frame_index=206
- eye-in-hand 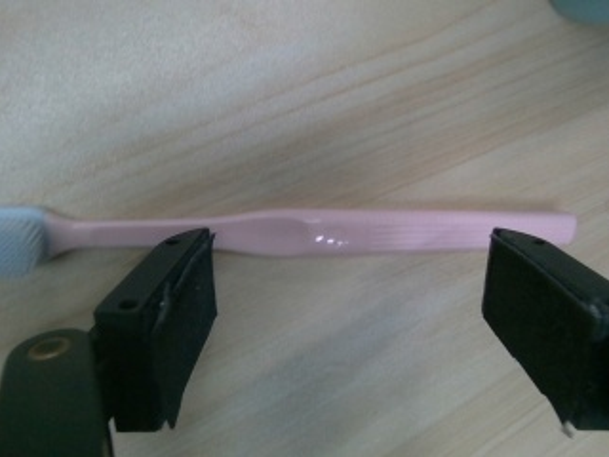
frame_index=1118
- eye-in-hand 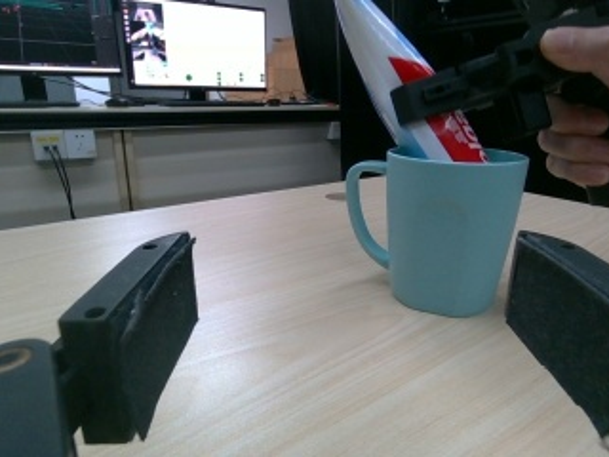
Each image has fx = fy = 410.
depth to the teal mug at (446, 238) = 247 millimeters
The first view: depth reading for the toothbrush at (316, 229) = 116 millimeters
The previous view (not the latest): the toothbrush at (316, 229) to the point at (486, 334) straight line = 77 millimeters
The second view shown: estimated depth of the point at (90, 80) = 1639 millimeters
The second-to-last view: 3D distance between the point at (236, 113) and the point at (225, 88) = 6 millimeters
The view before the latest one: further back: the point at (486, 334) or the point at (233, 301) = the point at (486, 334)
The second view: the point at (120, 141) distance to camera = 1351 millimeters
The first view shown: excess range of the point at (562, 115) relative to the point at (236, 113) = 40 millimeters
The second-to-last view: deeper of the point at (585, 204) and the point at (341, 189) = the point at (585, 204)
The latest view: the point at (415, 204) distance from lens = 248 millimeters
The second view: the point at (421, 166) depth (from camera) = 237 millimeters
